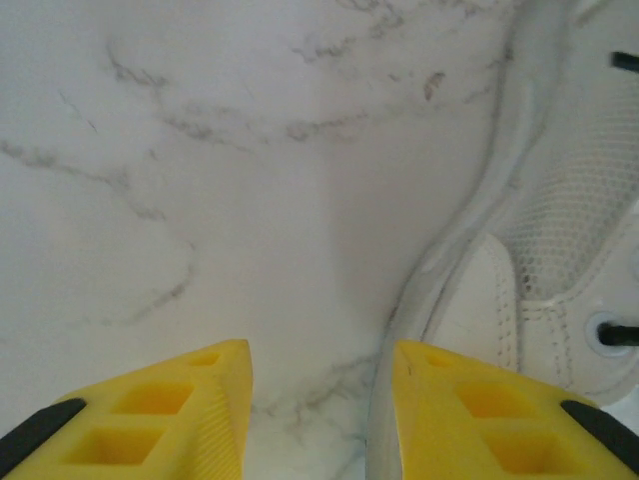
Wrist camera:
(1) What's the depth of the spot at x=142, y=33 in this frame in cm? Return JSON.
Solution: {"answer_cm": 11.2}
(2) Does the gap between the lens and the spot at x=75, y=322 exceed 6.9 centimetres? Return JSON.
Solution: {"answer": true}
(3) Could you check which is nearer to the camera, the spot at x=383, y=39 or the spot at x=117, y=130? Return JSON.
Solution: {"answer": "spot at x=117, y=130"}
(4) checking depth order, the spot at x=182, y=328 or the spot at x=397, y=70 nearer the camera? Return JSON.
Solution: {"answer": "spot at x=182, y=328"}
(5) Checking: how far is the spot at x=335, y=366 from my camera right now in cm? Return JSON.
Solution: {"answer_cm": 11.8}
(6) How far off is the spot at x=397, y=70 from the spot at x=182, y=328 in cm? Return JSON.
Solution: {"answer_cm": 11.4}
